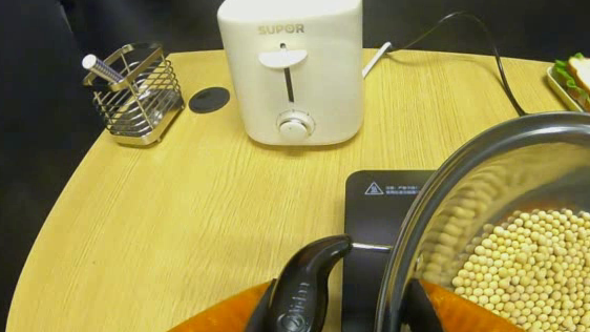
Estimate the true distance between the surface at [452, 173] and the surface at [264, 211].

Around 0.189 m.

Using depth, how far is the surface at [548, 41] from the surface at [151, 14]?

Around 0.770 m.

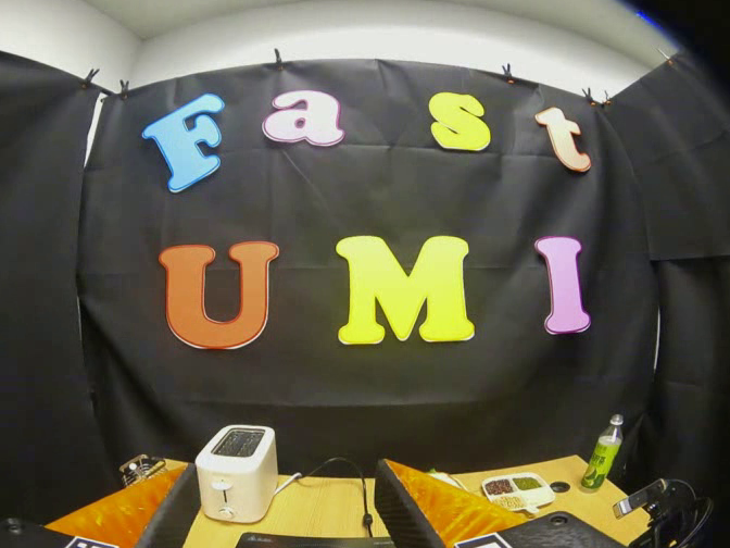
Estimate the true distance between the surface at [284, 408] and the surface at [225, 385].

Around 0.165 m.

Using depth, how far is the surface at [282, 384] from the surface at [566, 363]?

Around 0.821 m.

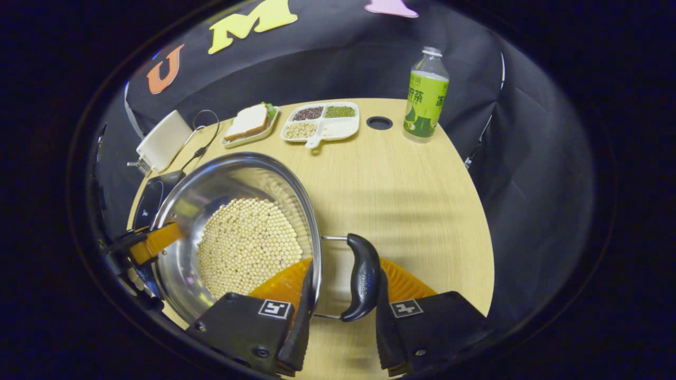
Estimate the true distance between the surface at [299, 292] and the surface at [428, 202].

Around 0.209 m.

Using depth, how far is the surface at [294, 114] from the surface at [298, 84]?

Around 0.227 m.

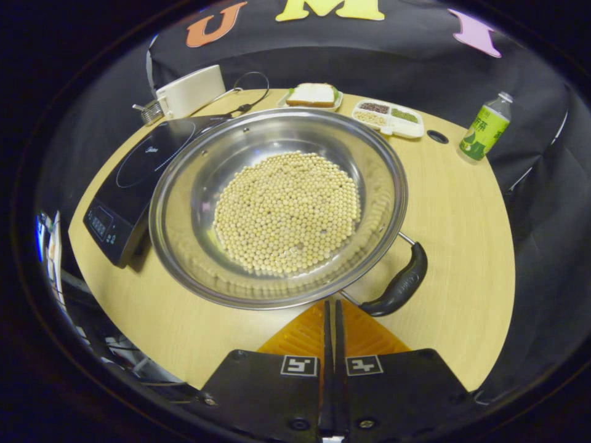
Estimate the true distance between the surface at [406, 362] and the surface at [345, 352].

Around 0.031 m.

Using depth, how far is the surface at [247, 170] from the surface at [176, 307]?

Around 0.227 m.

